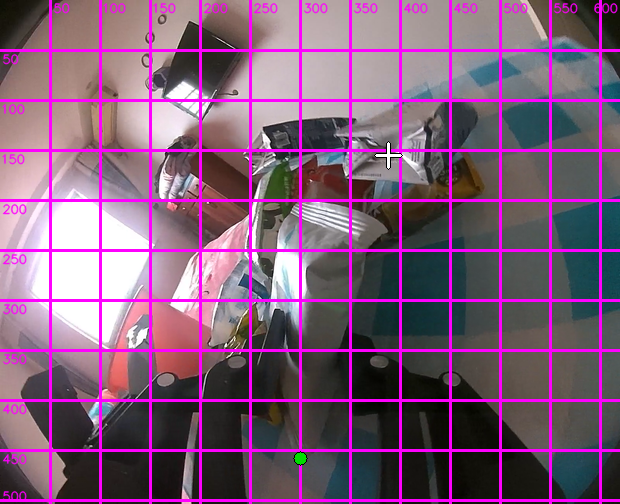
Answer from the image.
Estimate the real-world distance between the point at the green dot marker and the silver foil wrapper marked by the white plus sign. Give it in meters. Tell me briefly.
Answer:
I'd say 0.198 metres.
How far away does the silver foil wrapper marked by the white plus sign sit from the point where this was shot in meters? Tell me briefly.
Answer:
It's roughly 0.115 metres from the lens.
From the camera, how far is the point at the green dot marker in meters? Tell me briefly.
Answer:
0.120 metres, roughly.
